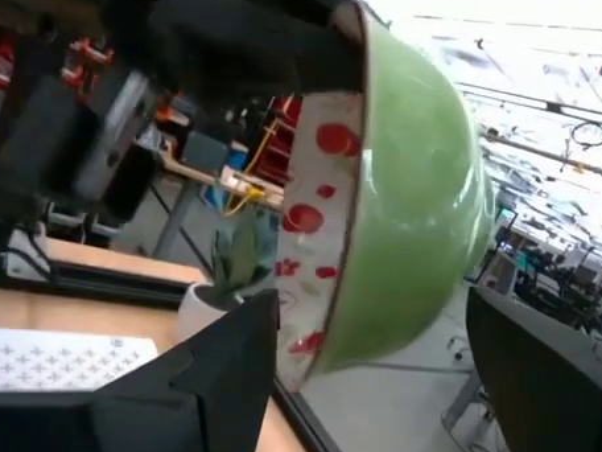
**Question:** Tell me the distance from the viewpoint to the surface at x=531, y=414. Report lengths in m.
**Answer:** Somewhere near 0.07 metres.

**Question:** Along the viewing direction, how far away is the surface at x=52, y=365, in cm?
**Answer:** About 27 centimetres from the camera.

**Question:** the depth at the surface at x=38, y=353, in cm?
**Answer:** I'd say 28 centimetres.

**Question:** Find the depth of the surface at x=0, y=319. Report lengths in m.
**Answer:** I'd estimate 0.52 metres.

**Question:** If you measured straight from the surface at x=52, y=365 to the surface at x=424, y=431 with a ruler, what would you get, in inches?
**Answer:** About 103 inches apart.

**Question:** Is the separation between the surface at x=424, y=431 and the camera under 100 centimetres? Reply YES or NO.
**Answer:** NO

